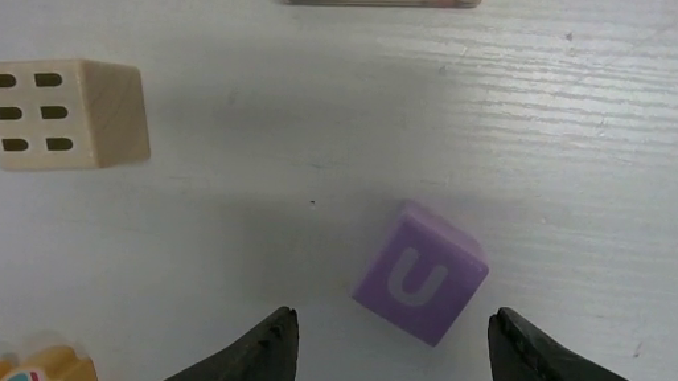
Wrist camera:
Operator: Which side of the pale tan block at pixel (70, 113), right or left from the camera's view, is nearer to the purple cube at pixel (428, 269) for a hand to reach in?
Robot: Right
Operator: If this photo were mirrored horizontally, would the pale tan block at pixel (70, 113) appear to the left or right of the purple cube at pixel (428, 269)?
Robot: Right
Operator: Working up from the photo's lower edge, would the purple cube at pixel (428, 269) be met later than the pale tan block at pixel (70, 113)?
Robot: No
